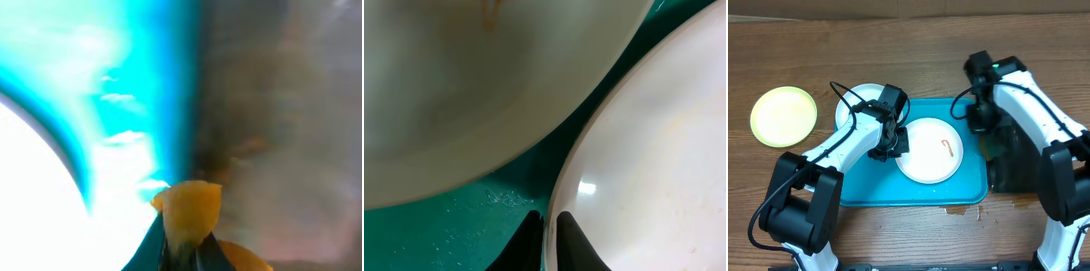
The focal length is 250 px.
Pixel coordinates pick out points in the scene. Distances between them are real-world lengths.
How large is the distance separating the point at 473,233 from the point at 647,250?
0.080 meters

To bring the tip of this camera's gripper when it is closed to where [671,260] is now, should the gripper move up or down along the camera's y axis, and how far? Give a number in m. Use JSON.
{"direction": "down", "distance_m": 0.028}

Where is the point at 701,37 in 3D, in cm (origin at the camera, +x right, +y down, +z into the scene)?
(5.2, -3.2, 8.0)

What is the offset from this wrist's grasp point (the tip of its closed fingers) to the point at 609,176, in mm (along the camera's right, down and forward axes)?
(24, -18, 0)

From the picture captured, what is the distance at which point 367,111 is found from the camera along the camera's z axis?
3.17 inches

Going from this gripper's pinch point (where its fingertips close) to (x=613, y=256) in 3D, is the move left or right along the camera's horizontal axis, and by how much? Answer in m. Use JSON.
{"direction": "right", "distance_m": 0.031}

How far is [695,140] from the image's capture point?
95 millimetres

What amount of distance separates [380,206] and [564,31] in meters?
0.078

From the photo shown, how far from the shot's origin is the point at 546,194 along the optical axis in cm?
10.4

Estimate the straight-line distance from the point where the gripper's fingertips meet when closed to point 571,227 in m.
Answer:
0.020

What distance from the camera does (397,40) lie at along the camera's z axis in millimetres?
74

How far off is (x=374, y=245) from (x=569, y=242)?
0.295 feet

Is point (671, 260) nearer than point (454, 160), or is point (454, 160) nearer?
point (454, 160)

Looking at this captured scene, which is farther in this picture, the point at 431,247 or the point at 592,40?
the point at 431,247

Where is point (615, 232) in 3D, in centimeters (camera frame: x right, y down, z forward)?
(3.1, 4.2, 10.6)

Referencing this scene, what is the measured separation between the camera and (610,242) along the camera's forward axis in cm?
10.8

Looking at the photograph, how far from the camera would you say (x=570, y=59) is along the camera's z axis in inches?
2.82

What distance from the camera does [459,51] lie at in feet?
0.247

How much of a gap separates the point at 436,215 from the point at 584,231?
6.3 cm

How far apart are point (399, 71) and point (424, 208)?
0.183 feet

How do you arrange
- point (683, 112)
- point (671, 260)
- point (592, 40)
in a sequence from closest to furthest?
point (592, 40), point (683, 112), point (671, 260)

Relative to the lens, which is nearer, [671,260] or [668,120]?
[668,120]

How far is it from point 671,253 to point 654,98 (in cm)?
8.0

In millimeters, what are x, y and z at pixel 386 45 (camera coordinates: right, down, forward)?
(-48, -27, 74)

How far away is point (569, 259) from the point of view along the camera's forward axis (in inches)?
2.47

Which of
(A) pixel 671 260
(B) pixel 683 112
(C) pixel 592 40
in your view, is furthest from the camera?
(A) pixel 671 260

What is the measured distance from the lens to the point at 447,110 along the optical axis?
8.2cm
